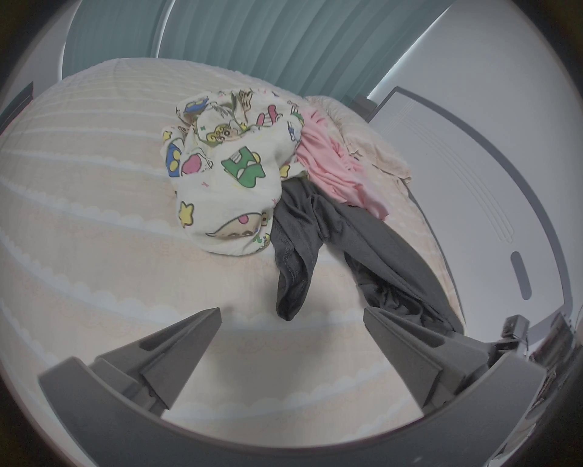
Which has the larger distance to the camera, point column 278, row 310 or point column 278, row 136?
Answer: Point column 278, row 136
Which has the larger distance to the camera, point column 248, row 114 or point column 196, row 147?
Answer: Point column 248, row 114
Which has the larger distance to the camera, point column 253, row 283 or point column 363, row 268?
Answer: Point column 363, row 268
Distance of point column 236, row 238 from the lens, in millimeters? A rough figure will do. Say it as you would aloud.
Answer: One hundred forty-two millimetres
